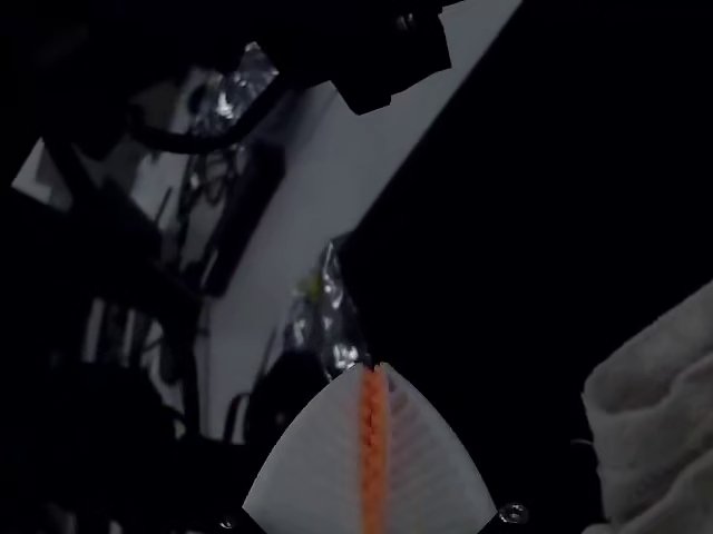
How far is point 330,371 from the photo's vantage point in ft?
1.182
